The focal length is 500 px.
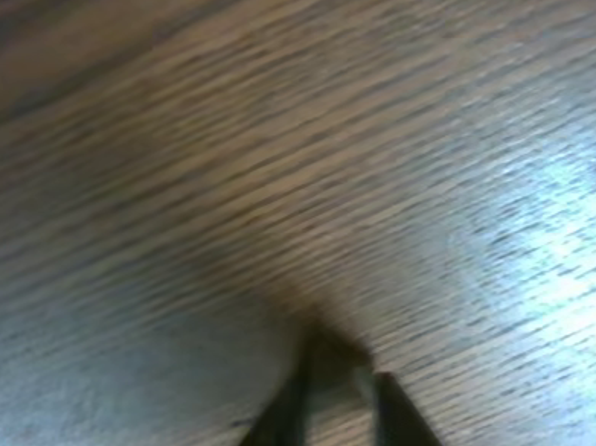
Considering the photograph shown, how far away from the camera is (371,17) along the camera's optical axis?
0.246ft

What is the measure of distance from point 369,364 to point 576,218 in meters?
0.048

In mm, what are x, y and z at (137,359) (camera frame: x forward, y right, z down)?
(94, -29, 25)

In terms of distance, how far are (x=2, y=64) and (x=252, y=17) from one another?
0.122ft

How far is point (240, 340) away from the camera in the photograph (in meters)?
0.093

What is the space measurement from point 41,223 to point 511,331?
0.087m

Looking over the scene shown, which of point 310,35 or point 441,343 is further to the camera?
point 441,343

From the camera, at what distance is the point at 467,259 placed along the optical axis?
90mm

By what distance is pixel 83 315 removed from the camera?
90 mm

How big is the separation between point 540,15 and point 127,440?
107 millimetres

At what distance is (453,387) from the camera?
0.099 metres

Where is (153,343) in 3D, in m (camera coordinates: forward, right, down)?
(0.093, -0.026, 0.022)

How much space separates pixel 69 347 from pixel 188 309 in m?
0.022

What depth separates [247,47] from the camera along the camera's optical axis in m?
0.076

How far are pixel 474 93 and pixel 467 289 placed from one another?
37mm

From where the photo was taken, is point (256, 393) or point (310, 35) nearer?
point (310, 35)

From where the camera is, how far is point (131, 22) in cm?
7.4

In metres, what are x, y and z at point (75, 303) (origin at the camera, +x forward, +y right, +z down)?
(0.089, -0.038, 0.014)

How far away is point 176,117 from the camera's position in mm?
79

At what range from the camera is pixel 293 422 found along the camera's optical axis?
0.237 ft
